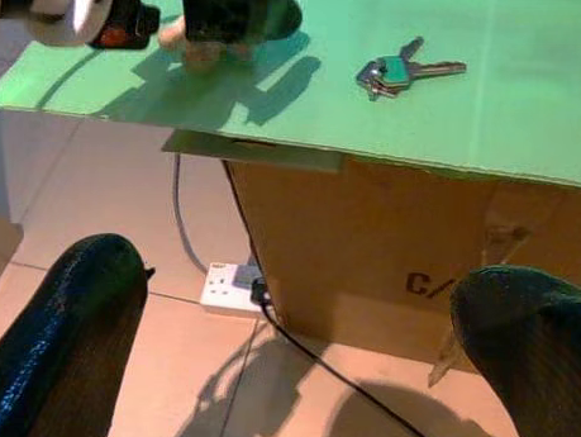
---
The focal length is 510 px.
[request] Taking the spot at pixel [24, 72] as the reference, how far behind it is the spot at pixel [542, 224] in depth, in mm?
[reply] 71 millimetres
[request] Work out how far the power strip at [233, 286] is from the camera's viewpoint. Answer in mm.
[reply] 848 millimetres
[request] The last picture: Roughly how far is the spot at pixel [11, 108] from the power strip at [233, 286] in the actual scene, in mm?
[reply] 561 millimetres
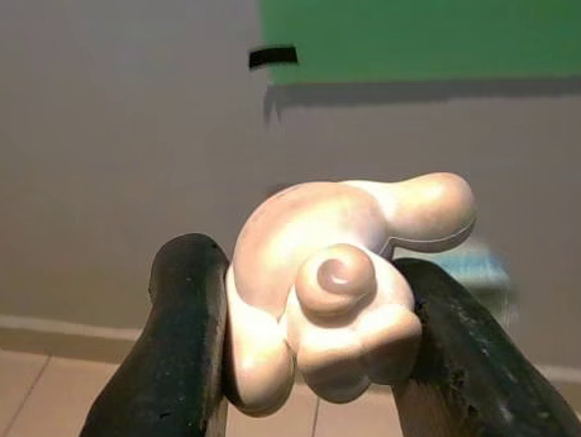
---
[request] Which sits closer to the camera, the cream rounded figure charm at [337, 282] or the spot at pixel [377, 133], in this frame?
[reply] the cream rounded figure charm at [337, 282]
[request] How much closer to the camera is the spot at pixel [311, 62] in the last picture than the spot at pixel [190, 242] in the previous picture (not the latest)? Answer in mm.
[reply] 417 millimetres
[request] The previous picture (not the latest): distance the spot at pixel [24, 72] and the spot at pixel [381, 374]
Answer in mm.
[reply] 618 millimetres
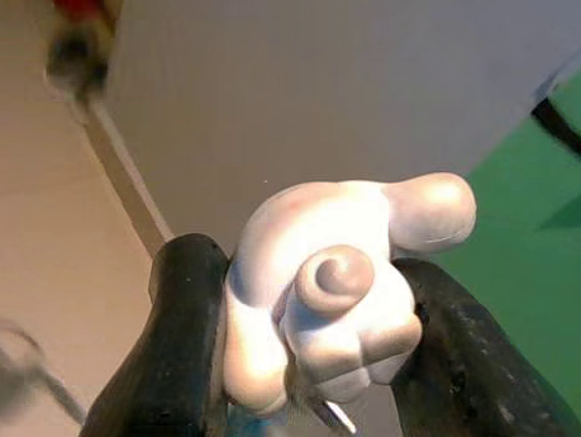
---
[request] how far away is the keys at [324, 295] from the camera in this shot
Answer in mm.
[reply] 76 millimetres
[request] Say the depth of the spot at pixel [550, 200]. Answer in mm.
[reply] 435 millimetres
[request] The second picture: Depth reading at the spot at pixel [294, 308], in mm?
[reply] 80 millimetres
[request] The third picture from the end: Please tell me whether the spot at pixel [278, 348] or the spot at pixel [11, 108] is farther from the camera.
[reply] the spot at pixel [278, 348]
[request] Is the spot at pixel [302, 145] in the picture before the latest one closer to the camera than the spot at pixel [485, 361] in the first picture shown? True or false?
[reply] false
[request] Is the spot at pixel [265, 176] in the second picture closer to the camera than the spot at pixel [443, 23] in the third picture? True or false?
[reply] false
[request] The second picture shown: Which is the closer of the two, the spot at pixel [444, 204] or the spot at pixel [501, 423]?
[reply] the spot at pixel [501, 423]
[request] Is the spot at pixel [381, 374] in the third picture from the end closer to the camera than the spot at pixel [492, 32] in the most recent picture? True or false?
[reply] false
